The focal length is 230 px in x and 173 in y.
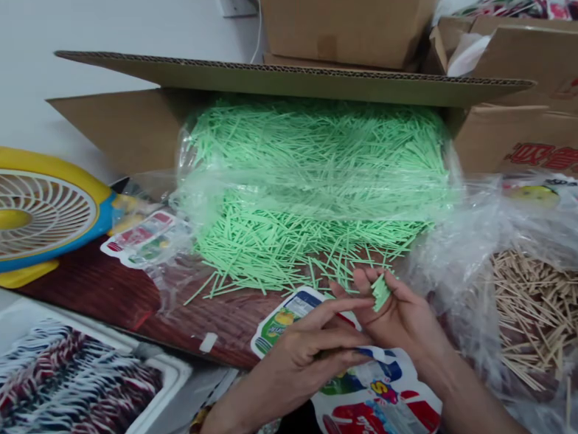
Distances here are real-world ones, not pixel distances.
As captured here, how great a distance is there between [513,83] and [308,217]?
343 millimetres

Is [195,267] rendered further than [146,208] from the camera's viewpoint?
No

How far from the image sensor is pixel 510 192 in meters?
0.437

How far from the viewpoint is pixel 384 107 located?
43.3cm

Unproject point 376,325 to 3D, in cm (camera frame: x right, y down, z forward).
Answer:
(9.9, 16.1, 24.8)

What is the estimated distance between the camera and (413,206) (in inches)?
14.96

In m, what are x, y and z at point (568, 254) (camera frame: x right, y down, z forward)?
(0.505, 0.092, 0.324)

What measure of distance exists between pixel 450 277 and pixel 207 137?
0.550 m

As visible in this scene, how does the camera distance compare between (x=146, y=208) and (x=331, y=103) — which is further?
(x=146, y=208)

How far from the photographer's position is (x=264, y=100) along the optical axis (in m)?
0.492

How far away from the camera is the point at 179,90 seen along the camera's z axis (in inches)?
17.07

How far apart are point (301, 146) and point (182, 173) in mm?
237

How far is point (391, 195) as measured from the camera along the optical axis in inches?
15.13

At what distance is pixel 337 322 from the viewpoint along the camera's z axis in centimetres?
25.6

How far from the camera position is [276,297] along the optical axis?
0.417 meters

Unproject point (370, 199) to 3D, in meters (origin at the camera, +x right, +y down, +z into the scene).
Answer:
(0.145, -0.040, 0.387)

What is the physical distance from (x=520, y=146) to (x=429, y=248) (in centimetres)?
41.1

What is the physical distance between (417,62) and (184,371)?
3.591ft

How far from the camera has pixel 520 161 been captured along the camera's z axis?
0.453m

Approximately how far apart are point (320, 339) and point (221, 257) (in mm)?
301

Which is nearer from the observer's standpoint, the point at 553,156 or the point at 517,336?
the point at 517,336
